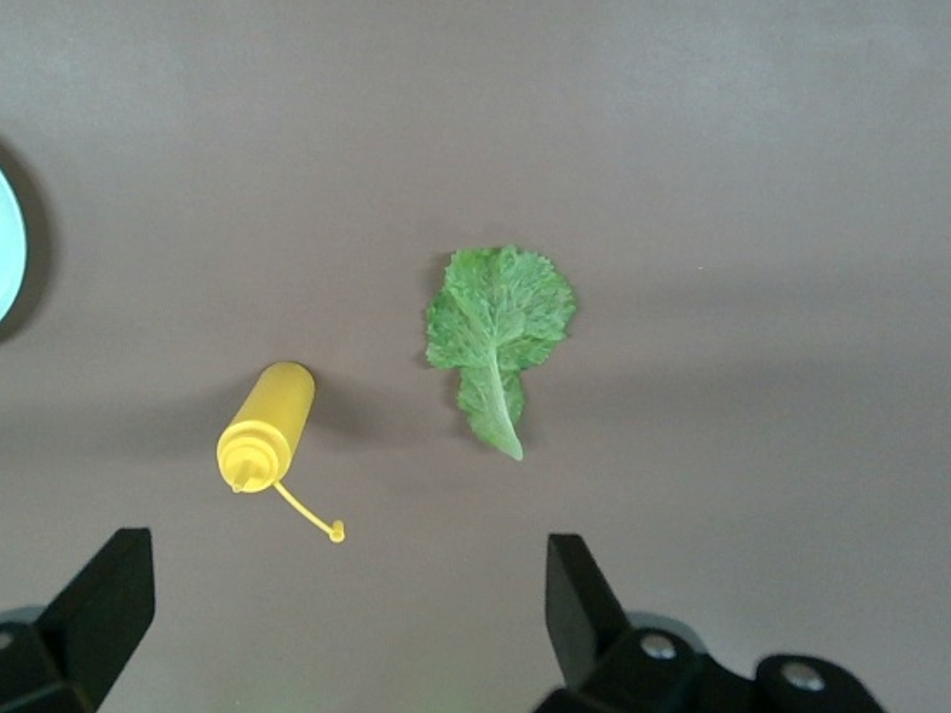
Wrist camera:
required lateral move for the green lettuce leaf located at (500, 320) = right
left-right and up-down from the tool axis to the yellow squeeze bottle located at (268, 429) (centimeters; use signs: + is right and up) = (-7.1, -5.1)
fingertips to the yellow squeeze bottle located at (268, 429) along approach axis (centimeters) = 26.3
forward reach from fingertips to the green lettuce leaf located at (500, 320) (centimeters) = 37.0
